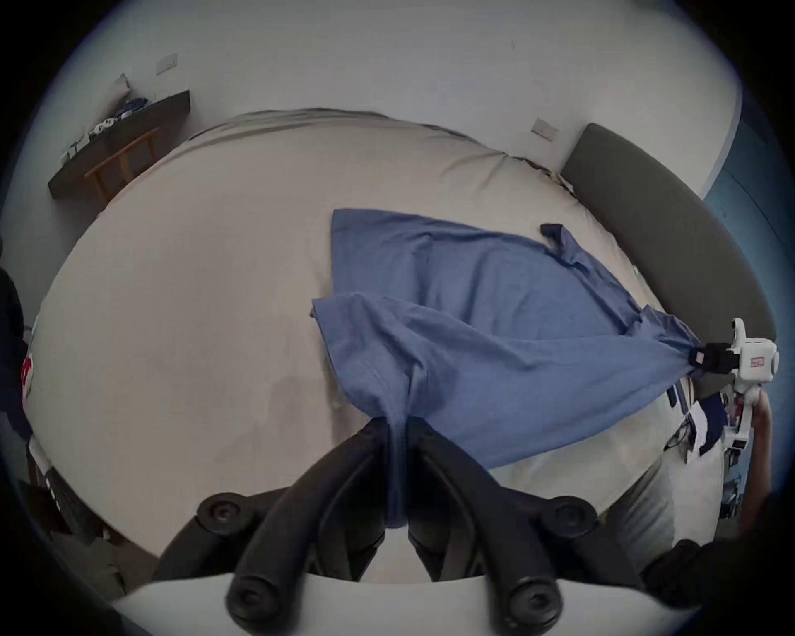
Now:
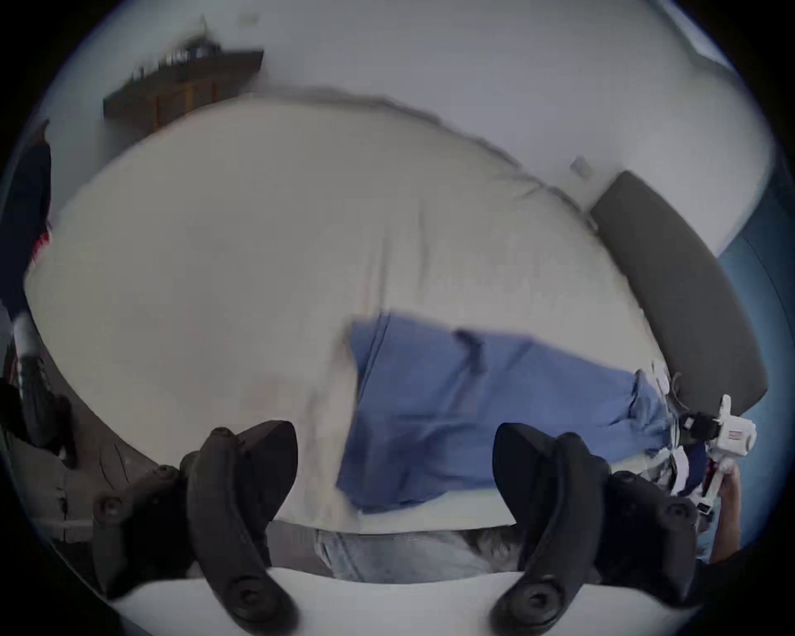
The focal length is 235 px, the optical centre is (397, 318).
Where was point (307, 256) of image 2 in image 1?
[242, 354]
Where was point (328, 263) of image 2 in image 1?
[265, 358]
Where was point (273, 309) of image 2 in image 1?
[224, 426]
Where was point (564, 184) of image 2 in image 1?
[528, 151]
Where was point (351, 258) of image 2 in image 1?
[289, 342]
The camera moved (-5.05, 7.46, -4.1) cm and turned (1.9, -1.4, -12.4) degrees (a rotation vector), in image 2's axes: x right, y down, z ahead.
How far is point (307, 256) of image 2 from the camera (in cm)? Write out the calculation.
In image 1: (242, 354)
Lens distortion: too large to triangulate
Estimated depth ~ 23.4 cm
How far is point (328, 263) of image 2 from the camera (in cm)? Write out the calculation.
In image 1: (265, 358)
Lens distortion: too large to triangulate
Estimated depth ~ 23.8 cm
